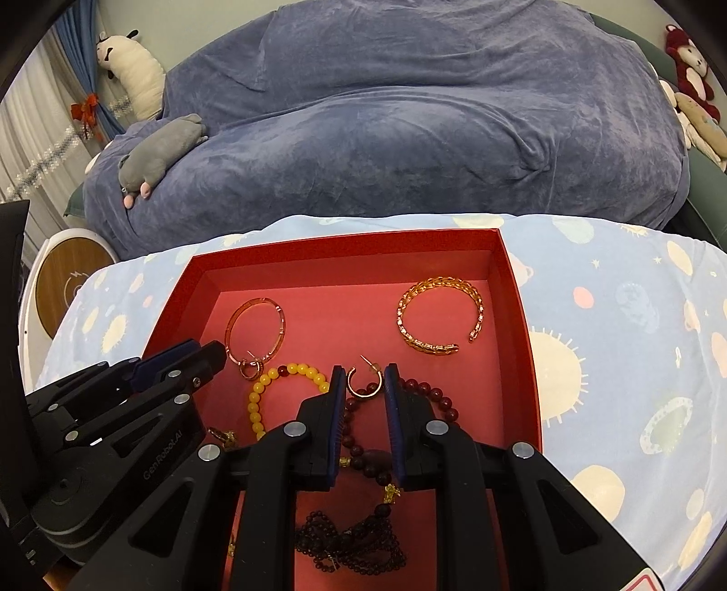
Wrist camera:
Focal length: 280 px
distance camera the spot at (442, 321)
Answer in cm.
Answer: Around 17.9 centimeters.
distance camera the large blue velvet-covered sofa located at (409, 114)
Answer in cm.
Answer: Around 54.4 centimeters.
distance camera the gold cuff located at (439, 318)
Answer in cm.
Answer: Around 18.1 centimeters.
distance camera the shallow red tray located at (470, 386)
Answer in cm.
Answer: Around 15.2 centimeters.
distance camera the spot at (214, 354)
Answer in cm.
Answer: Around 14.3 centimeters.
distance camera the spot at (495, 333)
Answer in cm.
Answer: Around 16.4 centimeters.
